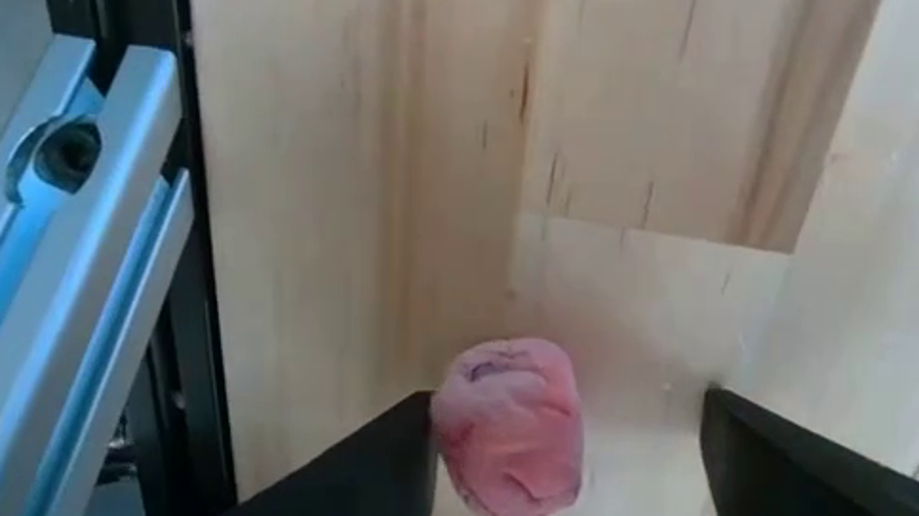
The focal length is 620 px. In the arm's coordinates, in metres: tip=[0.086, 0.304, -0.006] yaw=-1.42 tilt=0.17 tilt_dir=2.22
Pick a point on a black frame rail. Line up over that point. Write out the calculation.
Black frame rail: at (198, 318)
Spot straight below the gripper: (577, 416)
Gap right in the image ≈ -0.067 m
Gap up in the image ≈ 0.015 m
Image right, in the arm's axes = (cos(yaw), sin(yaw)) = (cos(-1.42), sin(-1.42)) = (0.150, -0.989)
Image up, in the arm's axes = (-sin(yaw), cos(yaw)) = (0.989, 0.150)
Move = gap right × image right + gap up × image up = -0.067 × (0.150, -0.989) + 0.015 × (0.989, 0.150) = (0.005, 0.069) m
Target = tip + move = (0.086, 0.304) + (0.005, 0.069) = (0.091, 0.373) m
Length of the move = √(0.005² + 0.069²) = 0.069 m
Already lined up (within 0.02 m)? 0.069 ≥ 0.02, so no
